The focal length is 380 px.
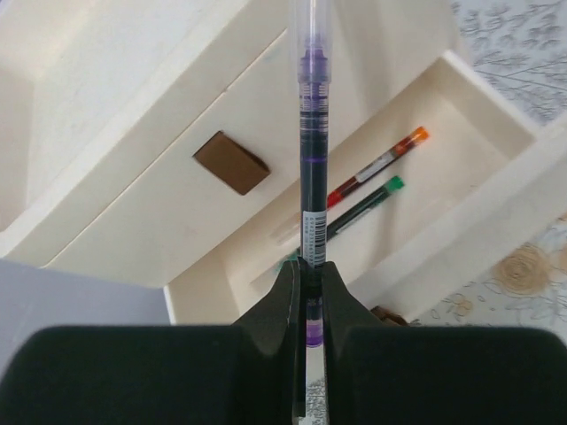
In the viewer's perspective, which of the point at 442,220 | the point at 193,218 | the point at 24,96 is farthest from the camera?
the point at 24,96

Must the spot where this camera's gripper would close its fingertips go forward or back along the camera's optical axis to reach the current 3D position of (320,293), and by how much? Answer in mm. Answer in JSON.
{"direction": "back", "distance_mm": 45}

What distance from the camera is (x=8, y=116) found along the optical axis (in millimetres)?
278

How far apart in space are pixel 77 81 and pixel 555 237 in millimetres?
349

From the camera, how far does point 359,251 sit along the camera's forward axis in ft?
0.88

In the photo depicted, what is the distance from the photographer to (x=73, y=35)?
296 mm

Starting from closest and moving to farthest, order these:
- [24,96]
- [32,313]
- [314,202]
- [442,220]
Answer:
[314,202] < [442,220] < [24,96] < [32,313]

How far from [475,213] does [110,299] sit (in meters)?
0.44

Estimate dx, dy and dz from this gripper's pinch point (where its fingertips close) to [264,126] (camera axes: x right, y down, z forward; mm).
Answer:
(-21, -63, 43)

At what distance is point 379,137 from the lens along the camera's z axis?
0.906 feet

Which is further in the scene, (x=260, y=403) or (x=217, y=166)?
(x=217, y=166)

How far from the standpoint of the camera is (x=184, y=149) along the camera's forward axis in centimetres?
18.8

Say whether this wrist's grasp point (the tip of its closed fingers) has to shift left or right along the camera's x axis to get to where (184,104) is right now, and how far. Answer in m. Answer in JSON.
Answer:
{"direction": "left", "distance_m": 0.055}

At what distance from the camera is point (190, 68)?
0.522 feet

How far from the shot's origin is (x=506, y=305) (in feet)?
0.89

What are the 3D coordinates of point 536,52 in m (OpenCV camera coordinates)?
(0.225, -0.143, 0.317)

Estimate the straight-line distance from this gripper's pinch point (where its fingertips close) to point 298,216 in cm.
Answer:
15.4

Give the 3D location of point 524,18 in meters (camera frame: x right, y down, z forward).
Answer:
(0.225, -0.182, 0.335)

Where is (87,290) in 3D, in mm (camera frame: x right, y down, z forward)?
(-223, 90, 456)

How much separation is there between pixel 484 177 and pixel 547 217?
0.04 meters

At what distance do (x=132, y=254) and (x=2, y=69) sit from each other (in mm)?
186

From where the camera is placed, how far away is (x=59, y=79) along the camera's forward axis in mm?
283

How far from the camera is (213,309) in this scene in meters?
0.29

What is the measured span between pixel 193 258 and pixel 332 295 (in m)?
0.18

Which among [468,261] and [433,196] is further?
[433,196]

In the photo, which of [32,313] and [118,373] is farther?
[32,313]

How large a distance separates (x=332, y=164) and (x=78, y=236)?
17.4 centimetres
